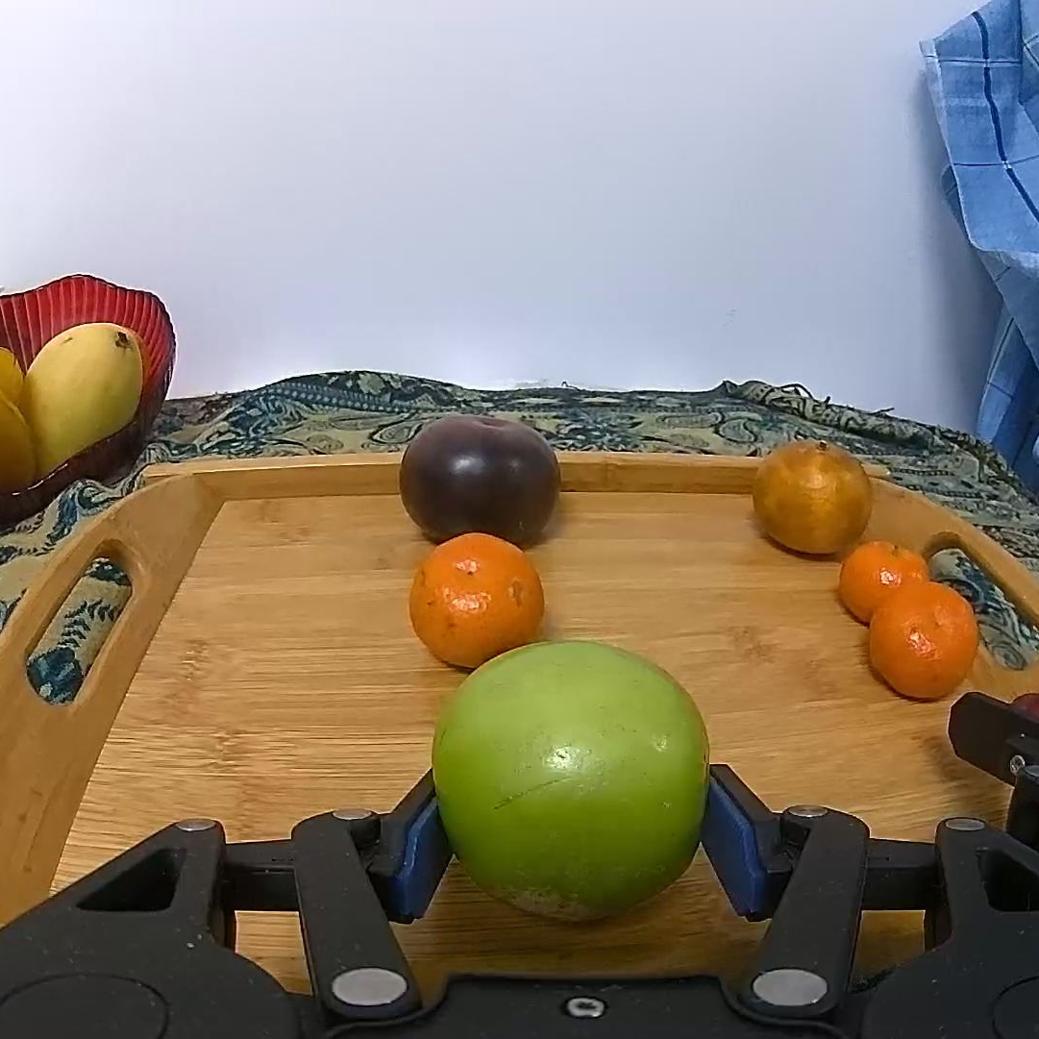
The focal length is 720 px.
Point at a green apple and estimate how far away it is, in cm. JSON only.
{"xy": [568, 753], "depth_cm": 11.6}
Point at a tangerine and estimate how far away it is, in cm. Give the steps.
Pixel: (478, 596)
Endpoints: (413, 627), (534, 569)
Size in pixels = sqrt((534 - 413)^2 + (627 - 569)^2) = 134 px
Real size ≈ 4.1 cm
Distance from the camera = focal length * real size / size in pixels = 720 * 4.1 / 134 = 22.0 cm
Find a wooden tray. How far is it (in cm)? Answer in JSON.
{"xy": [263, 687], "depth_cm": 21.2}
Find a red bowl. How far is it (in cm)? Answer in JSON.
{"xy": [18, 323], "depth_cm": 38.4}
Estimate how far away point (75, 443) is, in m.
0.325
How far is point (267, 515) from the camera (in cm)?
30.0
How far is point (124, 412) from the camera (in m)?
0.345
